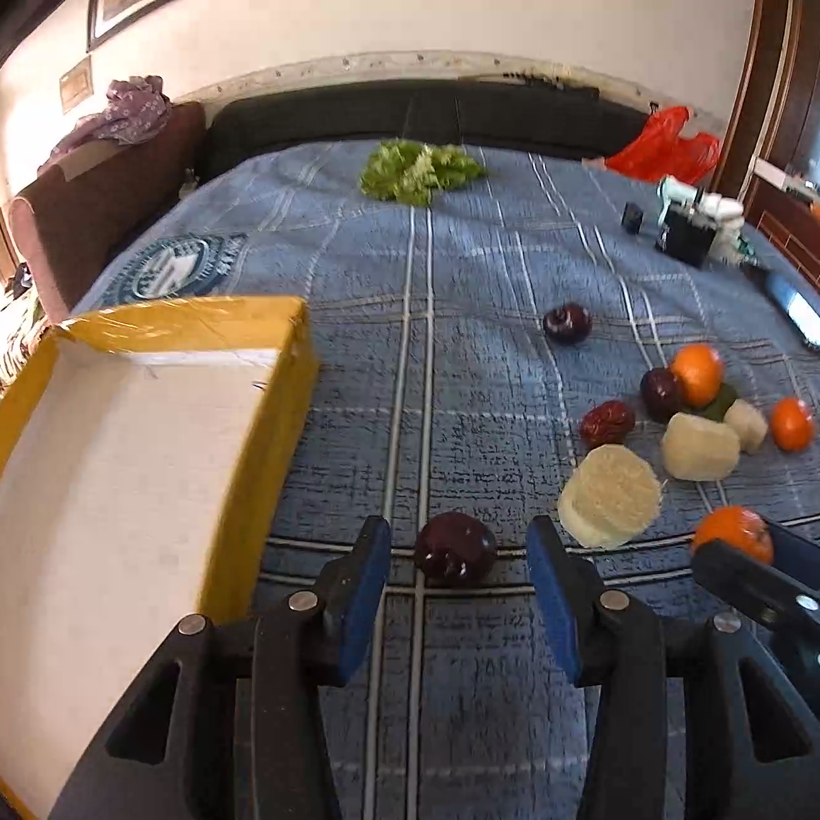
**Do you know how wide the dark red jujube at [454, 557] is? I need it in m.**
about 0.030 meters

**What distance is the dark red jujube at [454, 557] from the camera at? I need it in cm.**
about 12.7 centimeters

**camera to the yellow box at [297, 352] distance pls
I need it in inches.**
about 6.3 inches

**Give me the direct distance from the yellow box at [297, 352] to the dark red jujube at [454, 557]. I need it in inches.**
about 4.3 inches

